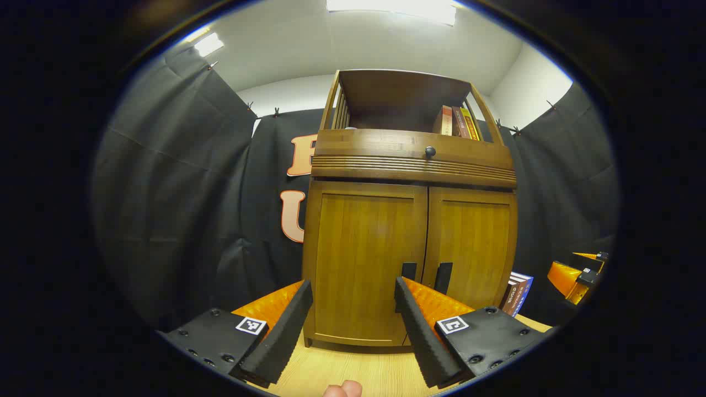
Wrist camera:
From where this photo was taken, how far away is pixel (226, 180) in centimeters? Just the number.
82.5
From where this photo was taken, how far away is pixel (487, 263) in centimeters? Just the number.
31.7
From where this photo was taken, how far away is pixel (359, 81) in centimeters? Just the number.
63.7
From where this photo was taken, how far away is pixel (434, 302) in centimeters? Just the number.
9.3
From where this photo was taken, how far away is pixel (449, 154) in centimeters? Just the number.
39.0
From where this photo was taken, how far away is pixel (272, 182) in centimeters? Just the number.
102.4
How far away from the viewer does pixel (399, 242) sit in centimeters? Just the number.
37.9
